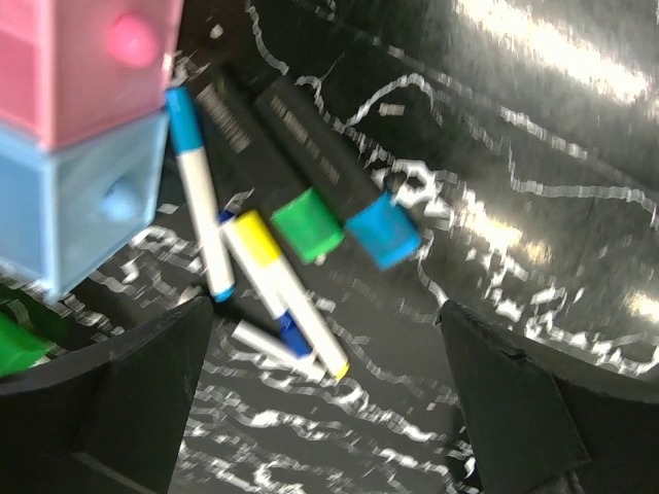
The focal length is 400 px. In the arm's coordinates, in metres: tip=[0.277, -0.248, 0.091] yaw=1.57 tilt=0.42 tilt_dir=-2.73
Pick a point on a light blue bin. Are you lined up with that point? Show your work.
Light blue bin: pixel (74, 203)
Going straight down, the gripper lands at: (349, 231)
Gap right in the image: about -0.109 m
Gap up in the image: about 0.026 m
Image right, in the arm's axes = (cos(yaw), sin(yaw)) = (cos(1.57), sin(1.57)) = (0.001, 1.000)
Image up, in the arm's axes = (-sin(yaw), cos(yaw)) = (-1.000, 0.001)
Move = gap right * image right + gap up * image up = -0.109 * (0.001, 1.000) + 0.026 * (-1.000, 0.001) = (-0.026, -0.109) m
Target = tip + move = (0.277, -0.248) + (-0.026, -0.109) = (0.251, -0.357) m
Distance to move = sqrt((-0.026)^2 + (-0.109)^2) = 0.112 m
Lined up (within 0.02 m)? 0.112 >= 0.02, so no
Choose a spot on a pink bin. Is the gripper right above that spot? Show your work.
Pink bin: pixel (85, 64)
Going straight down, the gripper lands at: (349, 231)
Gap right in the image: about -0.088 m
Gap up in the image: about 0.079 m
Image right, in the arm's axes = (cos(yaw), sin(yaw)) = (cos(1.57), sin(1.57)) = (0.001, 1.000)
Image up, in the arm's axes = (-sin(yaw), cos(yaw)) = (-1.000, 0.001)
Move = gap right * image right + gap up * image up = -0.088 * (0.001, 1.000) + 0.079 * (-1.000, 0.001) = (-0.079, -0.088) m
Target = tip + move = (0.277, -0.248) + (-0.079, -0.088) = (0.198, -0.336) m
Distance to move = sqrt((-0.079)^2 + (-0.088)^2) = 0.118 m
Lined up (within 0.02 m)? 0.118 >= 0.02, so no
